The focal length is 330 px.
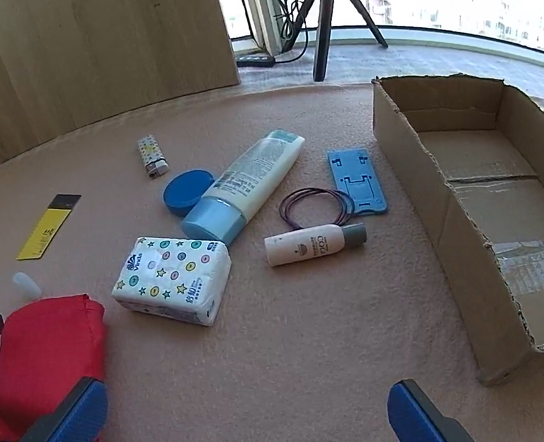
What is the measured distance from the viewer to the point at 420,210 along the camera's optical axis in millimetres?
241

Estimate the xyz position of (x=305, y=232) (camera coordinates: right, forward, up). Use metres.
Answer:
(0.023, 0.230, -0.007)

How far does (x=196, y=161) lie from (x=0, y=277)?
26.6 cm

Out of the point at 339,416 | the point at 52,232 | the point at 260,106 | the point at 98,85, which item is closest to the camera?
the point at 339,416

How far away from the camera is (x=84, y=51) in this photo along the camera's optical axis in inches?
16.18

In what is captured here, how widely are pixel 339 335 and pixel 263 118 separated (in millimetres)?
267

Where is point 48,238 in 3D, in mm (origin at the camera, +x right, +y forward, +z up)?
(-244, 309, -9)

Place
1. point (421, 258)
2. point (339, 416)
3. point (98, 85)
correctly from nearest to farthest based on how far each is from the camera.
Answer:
point (339, 416) < point (421, 258) < point (98, 85)

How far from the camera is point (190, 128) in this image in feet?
1.290

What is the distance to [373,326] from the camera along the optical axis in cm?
19.5

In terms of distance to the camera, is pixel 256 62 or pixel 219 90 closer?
pixel 219 90

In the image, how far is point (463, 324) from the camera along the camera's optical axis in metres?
0.185

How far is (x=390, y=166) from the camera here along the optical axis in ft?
0.955

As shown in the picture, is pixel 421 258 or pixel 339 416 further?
pixel 421 258

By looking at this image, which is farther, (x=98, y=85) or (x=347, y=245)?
(x=98, y=85)

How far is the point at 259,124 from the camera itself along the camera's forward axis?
369 mm

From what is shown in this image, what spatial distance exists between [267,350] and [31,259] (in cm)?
28.3

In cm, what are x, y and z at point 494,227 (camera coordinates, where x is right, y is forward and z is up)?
(17.9, 22.6, 0.3)

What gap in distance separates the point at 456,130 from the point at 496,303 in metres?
0.235

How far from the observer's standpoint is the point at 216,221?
0.241 m

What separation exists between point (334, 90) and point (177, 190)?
0.241 m

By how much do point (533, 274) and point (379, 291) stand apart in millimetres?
128

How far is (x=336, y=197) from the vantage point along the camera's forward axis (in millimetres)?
266
